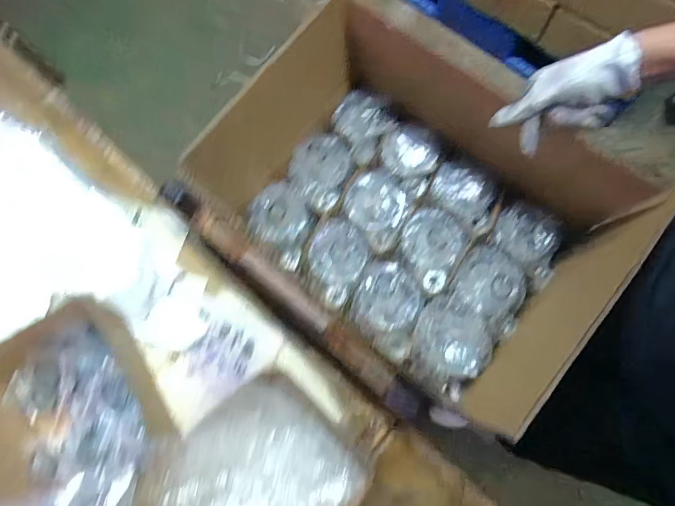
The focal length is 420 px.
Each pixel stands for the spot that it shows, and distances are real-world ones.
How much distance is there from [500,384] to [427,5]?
1813 millimetres

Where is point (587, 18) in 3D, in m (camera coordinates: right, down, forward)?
(0.796, -0.748, 1.353)

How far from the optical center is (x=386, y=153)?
2.352ft

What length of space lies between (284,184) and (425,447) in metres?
0.44

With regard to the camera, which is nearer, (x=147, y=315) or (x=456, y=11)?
(x=147, y=315)

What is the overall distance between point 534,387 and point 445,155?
0.38m

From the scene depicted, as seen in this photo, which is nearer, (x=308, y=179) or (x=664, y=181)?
(x=664, y=181)

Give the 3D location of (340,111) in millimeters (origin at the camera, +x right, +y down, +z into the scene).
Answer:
(5, -250, 749)

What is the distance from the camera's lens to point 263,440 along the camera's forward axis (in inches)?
16.35

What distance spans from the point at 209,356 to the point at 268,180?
2.633 ft

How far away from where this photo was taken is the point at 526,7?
143.0 cm

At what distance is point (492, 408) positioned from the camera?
60.3 cm

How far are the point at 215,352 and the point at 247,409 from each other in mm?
110

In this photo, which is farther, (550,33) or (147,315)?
(550,33)

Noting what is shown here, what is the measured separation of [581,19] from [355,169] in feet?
3.82

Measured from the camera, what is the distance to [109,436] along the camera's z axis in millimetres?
470

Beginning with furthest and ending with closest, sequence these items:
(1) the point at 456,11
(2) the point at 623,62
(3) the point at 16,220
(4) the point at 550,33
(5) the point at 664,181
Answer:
(1) the point at 456,11 > (4) the point at 550,33 > (3) the point at 16,220 > (5) the point at 664,181 > (2) the point at 623,62

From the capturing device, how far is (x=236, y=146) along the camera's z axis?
117.9 centimetres

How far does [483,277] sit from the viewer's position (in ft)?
2.12

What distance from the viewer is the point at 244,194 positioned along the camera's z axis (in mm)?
1264

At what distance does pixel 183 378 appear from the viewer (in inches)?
19.96

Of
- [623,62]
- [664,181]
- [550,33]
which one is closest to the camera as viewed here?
[623,62]

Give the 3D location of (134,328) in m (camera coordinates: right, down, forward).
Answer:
(-0.244, 0.091, 0.512)
